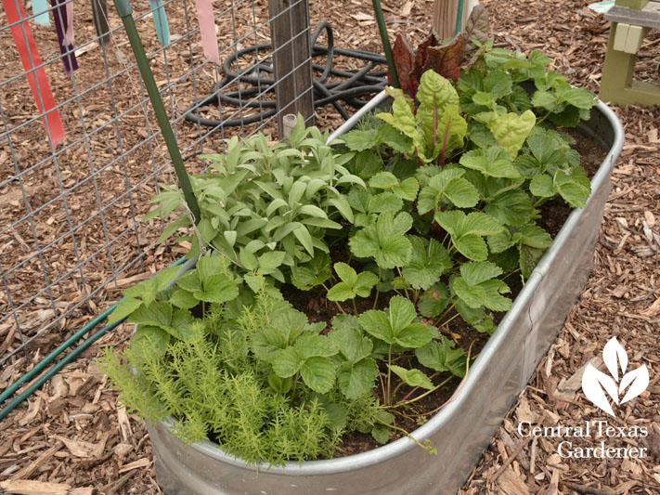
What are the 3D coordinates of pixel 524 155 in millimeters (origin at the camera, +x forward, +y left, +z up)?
(2104, -559, 265)

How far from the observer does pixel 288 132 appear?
2498mm

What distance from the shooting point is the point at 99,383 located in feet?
6.83

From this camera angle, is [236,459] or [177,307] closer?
[236,459]

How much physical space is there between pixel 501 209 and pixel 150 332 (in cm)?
98

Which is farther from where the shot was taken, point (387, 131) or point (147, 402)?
point (387, 131)

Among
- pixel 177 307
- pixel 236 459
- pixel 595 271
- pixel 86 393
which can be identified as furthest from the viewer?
pixel 595 271

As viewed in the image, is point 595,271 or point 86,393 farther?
point 595,271

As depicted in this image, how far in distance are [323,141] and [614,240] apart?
117cm

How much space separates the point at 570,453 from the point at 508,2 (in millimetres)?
2893

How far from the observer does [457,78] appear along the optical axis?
228 cm

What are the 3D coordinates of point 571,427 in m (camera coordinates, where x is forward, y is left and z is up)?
(1.95, -0.65, -0.48)

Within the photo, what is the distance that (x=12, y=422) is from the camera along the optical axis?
198 cm

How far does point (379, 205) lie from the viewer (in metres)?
1.86

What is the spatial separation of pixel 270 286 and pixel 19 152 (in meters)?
1.67

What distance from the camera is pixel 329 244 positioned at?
6.66ft

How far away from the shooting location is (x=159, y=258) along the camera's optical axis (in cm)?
251

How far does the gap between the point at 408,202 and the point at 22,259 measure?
132 centimetres

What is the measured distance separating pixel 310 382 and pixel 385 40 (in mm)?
1251

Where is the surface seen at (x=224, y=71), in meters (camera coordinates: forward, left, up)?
(3.37, 0.49, 0.82)

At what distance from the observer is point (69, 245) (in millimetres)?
2516

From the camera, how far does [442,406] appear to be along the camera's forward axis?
153cm

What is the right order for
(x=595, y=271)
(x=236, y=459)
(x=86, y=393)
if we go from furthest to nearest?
1. (x=595, y=271)
2. (x=86, y=393)
3. (x=236, y=459)
